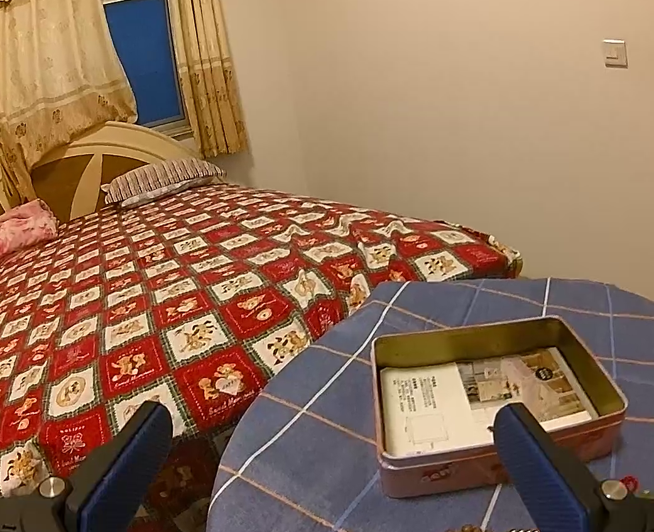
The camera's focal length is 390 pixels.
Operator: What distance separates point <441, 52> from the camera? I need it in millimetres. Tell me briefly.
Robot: The estimated depth of point <441, 52> from the camera is 1443 mm.
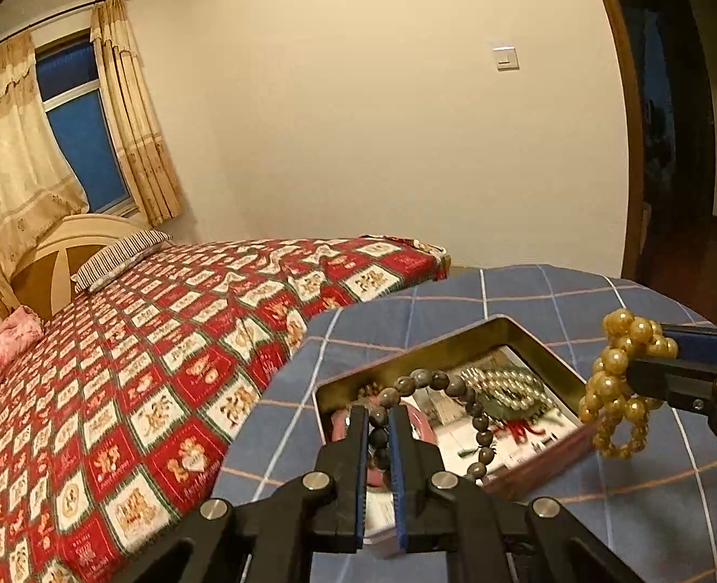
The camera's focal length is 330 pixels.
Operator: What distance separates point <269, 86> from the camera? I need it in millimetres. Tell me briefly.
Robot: The estimated depth of point <269, 86> from the camera is 1612 mm.
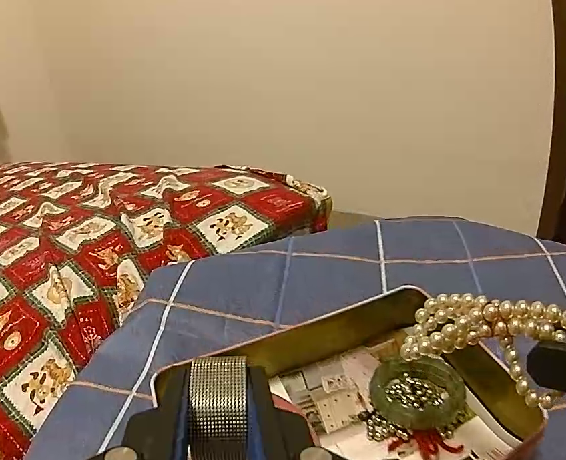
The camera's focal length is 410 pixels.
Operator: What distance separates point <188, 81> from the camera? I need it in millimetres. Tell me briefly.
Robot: The estimated depth of point <188, 81> from the camera is 1618 mm.
